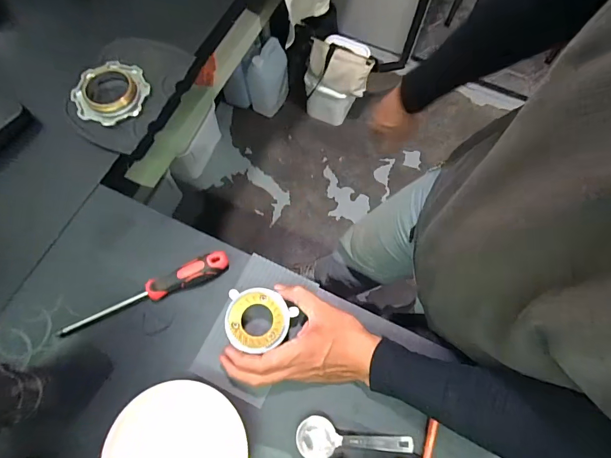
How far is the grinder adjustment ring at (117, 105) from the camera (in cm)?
57.1
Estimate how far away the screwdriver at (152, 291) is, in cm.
46.8
